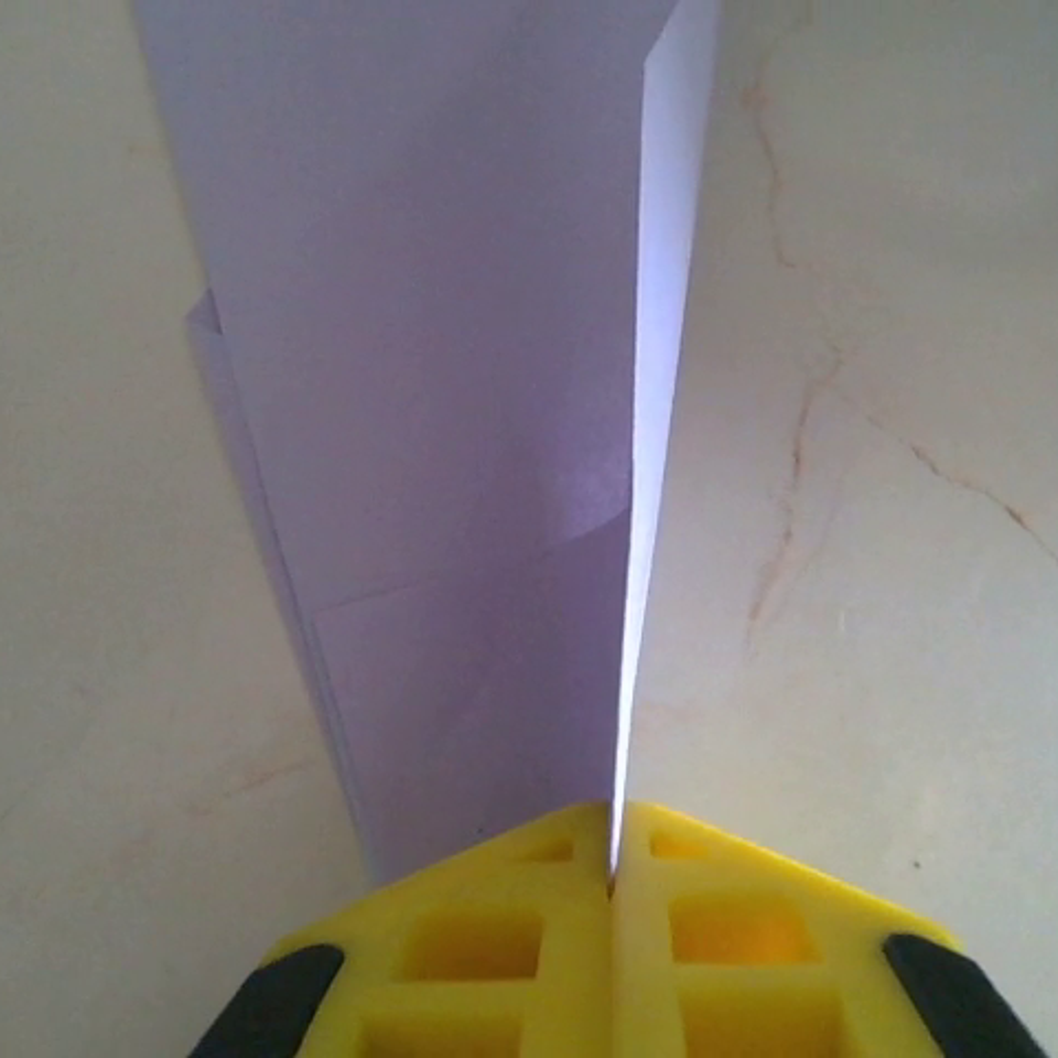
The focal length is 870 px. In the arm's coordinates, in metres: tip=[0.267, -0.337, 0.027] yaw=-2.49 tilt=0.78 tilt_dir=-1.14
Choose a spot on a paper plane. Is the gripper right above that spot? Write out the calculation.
Paper plane: pixel (446, 397)
Where the gripper would land: (593, 845)
Gap right in the picture ≈ -0.020 m
Gap up in the picture ≈ 0.056 m
Picture right, in the arm's axes = (cos(yaw), sin(yaw)) = (cos(-2.49), sin(-2.49)) = (-0.795, -0.606)
Picture up, in the arm's axes = (-sin(yaw), cos(yaw)) = (0.606, -0.795)
Move = gap right × picture right + gap up × picture up = -0.020 × (-0.795, -0.606) + 0.056 × (0.606, -0.795) = (0.050, -0.032) m
New position = tip + move = (0.267, -0.337) + (0.050, -0.032) = (0.317, -0.369) m
Distance to move = √(0.050² + (-0.032)²) = 0.059 m
Lined up (within 0.02 m)? 0.059 ≥ 0.02, so no
